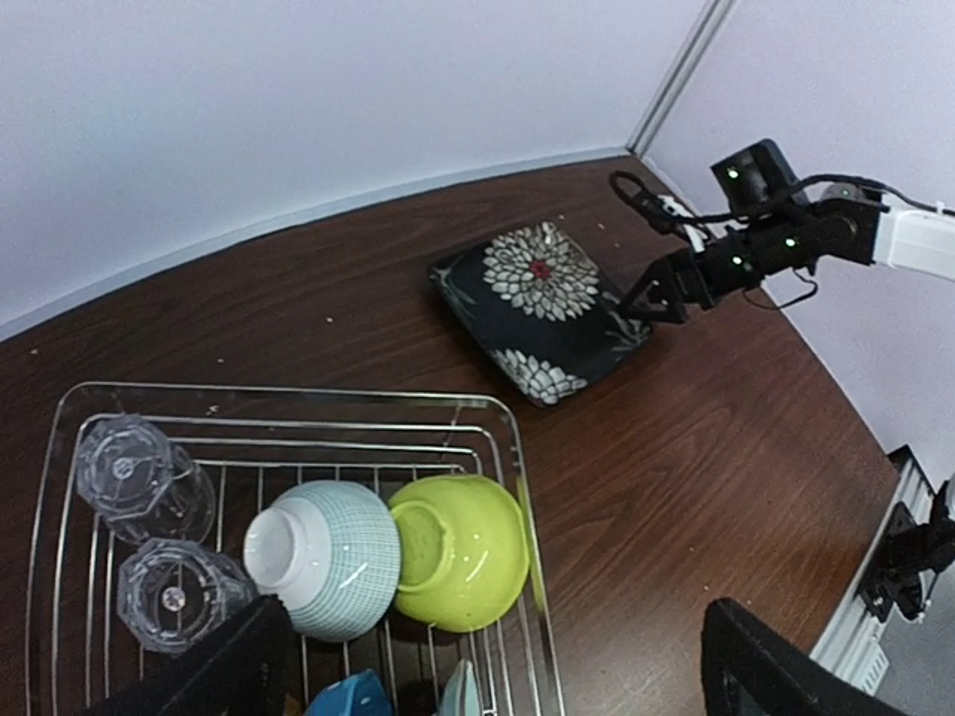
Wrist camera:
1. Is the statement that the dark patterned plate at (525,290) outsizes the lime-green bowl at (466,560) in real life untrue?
no
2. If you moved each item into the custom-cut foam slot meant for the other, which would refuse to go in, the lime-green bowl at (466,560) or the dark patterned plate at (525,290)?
the dark patterned plate
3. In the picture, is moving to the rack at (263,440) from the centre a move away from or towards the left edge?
towards
